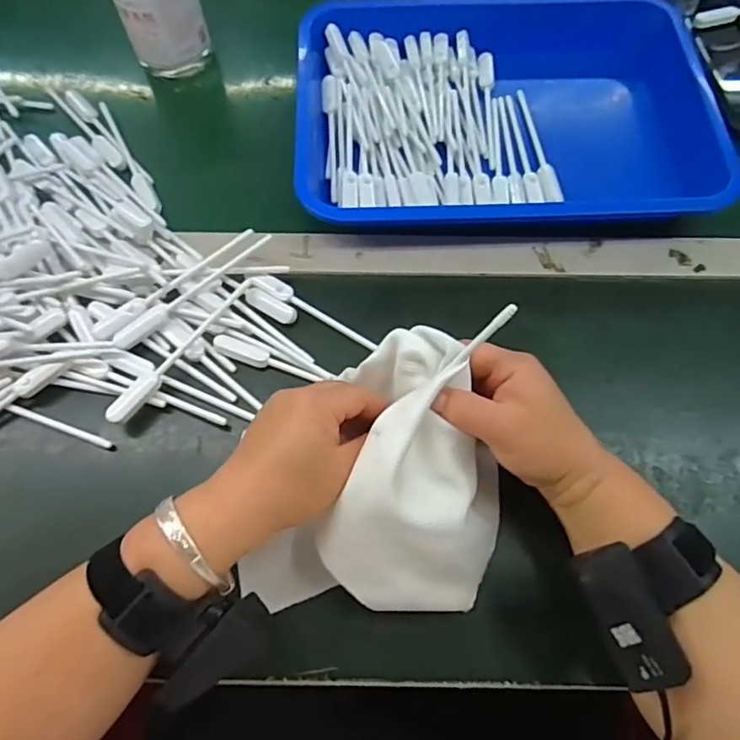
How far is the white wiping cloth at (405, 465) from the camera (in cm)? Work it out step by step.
Edges: (395, 329), (393, 611)
Real span: about 17.2 cm
Span in the image = sqrt((395 - 393)^2 + (611 - 329)^2) = 282 px
Focal length: about 550 px
Depth = focal length * real span / span in the image = 550 * 17.2 / 282 = 33.5 cm
